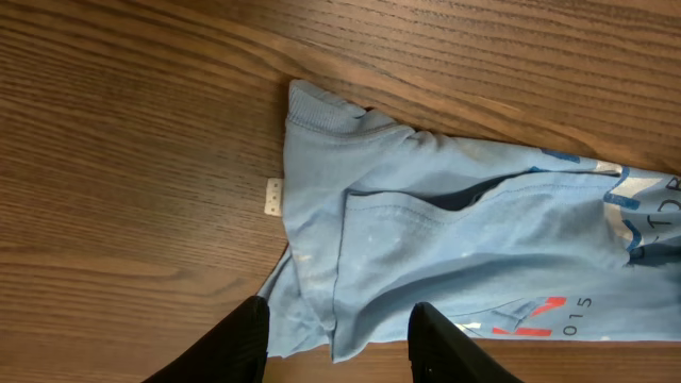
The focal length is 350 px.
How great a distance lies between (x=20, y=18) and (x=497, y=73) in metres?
0.238

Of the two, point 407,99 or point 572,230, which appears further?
point 572,230

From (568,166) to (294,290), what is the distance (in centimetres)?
20.2

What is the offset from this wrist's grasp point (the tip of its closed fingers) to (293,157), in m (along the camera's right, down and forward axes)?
(-0.027, -0.054, 0.105)

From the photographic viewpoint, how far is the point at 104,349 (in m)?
0.262

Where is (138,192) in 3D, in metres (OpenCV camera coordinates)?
(-0.120, 0.000, 0.204)

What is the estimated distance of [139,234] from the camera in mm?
218

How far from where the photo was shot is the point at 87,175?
0.640 feet

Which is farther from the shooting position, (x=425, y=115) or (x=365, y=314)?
(x=365, y=314)

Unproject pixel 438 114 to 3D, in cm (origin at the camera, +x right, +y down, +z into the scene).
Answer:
(5.7, -4.6, 20.2)

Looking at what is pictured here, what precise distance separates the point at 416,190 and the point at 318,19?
0.113 meters

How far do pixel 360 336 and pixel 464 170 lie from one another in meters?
0.143

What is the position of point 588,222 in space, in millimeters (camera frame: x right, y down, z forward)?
(171, 21, 236)

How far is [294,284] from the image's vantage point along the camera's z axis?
244 mm

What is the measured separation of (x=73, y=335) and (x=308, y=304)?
0.175 m

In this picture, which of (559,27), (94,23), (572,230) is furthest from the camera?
(572,230)

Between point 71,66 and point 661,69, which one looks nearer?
point 71,66

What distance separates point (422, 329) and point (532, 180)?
0.580 feet

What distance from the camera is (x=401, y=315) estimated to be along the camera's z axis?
249mm

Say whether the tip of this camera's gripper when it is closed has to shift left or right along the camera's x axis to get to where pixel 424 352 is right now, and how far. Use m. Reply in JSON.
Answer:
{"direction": "right", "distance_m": 0.020}

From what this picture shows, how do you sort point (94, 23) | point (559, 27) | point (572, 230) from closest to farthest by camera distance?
point (94, 23), point (559, 27), point (572, 230)

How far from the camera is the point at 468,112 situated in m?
0.204

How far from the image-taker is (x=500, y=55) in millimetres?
190

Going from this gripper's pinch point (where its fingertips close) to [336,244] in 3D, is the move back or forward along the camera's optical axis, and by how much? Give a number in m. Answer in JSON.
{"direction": "forward", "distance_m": 0.130}

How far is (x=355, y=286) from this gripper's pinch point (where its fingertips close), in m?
0.152

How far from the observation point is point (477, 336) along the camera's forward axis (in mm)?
294

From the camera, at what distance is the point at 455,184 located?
219 mm
